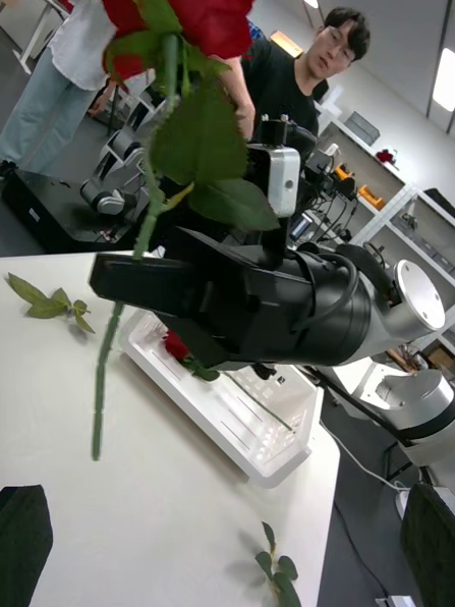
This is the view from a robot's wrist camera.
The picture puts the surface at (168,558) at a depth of 47 centimeters.
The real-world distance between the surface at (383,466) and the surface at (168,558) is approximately 293 centimeters.
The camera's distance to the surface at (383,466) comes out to 297 centimeters.
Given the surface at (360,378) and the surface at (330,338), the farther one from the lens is the surface at (360,378).
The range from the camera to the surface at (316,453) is 89 centimeters.
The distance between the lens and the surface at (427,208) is 512 centimeters.
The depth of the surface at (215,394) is 78 centimeters.
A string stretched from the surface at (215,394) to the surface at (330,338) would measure 53 centimeters.
